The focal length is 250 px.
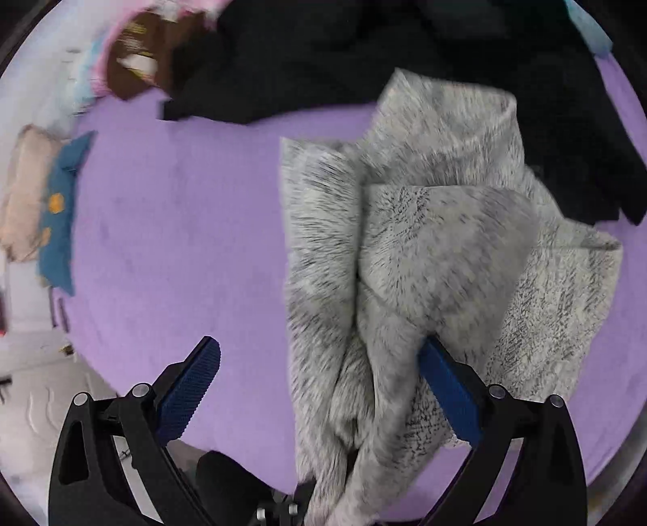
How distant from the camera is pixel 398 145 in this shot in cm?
22.2

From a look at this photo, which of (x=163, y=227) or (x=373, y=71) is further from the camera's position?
(x=163, y=227)

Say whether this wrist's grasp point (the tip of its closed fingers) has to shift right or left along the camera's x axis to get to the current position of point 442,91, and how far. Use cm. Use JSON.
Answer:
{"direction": "right", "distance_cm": 13.7}

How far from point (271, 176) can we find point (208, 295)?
219 millimetres

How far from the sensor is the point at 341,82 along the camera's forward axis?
25.9cm

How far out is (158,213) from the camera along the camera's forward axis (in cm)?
43.2

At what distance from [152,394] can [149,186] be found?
0.54 meters

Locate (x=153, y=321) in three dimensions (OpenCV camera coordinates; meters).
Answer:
(-0.361, 0.108, 0.455)

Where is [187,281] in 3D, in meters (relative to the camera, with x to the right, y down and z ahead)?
(-0.241, 0.017, 0.415)

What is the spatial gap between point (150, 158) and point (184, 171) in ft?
0.47

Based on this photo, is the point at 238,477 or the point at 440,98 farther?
the point at 238,477

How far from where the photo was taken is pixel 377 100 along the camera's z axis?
0.832ft

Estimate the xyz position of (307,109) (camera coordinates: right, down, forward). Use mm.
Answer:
(-16, -231, 306)

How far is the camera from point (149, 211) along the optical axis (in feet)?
1.45

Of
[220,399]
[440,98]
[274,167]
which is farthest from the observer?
[220,399]

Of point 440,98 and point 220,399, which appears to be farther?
point 220,399

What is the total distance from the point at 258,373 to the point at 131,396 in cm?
33.8

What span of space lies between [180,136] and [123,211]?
0.815 ft

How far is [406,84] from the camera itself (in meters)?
0.21

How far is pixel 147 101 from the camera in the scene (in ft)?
1.44

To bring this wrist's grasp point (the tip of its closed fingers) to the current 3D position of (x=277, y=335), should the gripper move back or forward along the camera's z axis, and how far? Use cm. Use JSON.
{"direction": "forward", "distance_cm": 22.4}

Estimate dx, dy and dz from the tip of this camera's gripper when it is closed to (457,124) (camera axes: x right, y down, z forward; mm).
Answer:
(141, -187, 68)

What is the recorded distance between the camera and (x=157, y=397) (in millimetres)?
64

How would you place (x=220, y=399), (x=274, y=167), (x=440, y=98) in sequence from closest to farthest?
1. (x=440, y=98)
2. (x=274, y=167)
3. (x=220, y=399)

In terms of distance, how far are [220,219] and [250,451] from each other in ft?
1.42

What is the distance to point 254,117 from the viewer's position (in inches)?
12.68

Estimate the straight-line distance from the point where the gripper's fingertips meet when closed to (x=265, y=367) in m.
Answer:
0.28
